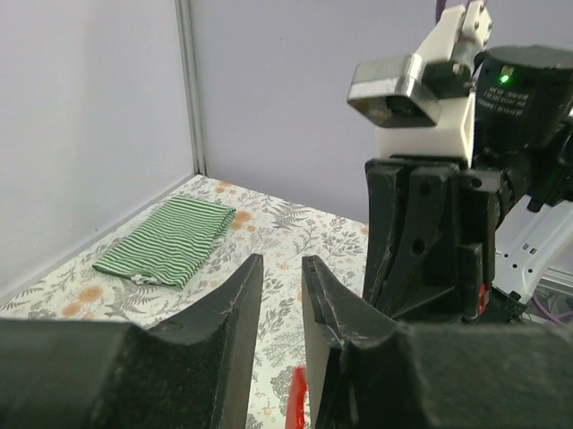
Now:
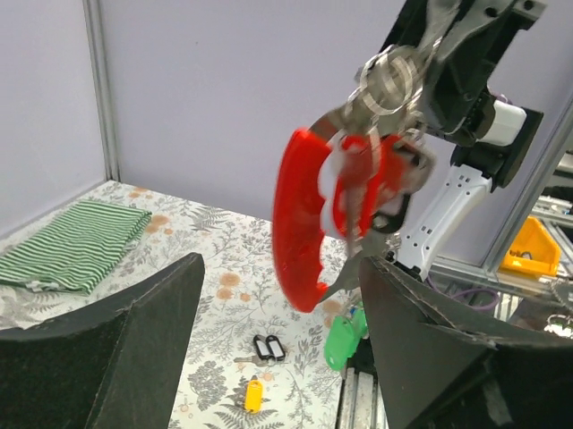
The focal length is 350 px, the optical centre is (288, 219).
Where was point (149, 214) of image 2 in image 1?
[234, 210]
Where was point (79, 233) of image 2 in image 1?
[172, 229]
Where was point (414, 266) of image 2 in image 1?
[513, 292]
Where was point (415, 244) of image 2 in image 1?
[515, 265]
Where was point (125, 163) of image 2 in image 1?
[211, 156]
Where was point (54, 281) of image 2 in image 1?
[152, 275]
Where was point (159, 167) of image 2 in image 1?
[243, 162]
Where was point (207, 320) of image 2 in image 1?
[288, 323]
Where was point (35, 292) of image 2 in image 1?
[138, 285]
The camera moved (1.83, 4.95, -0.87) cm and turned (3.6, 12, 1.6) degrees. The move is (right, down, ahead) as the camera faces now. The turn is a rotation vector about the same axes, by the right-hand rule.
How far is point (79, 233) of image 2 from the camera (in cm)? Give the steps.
Same point in image 1: (172, 229)
Lens distortion: small
Corrected for the turn = (172, 229) rotated by (-3.6, -12, -1.6) degrees = (83, 258)
Parallax in y = 258 - 233 = 25 px
Pixels from centre = 258 - 219 = 39 px
Depth = (focal length × move down - pixels from centre × move ahead) / parallax = (350 × 4.95 - 39 × (-0.87)) / 25 = (1732.5 - (-33.93)) / 25 = 1766.43 / 25 = 70.7 cm
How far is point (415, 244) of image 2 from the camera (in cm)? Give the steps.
Same point in image 1: (515, 265)
Lens distortion: small
Corrected for the turn = (515, 265) rotated by (-3.6, -12, -1.6) degrees = (425, 277)
Parallax in y = 277 - 244 = 33 px
Pixels from centre = 277 - 219 = 58 px
Depth = (focal length × move down - pixels from centre × move ahead) / parallax = (350 × 4.95 - 58 × (-0.87)) / 33 = (1732.5 - (-50.46)) / 33 = 1782.96 / 33 = 54.0 cm
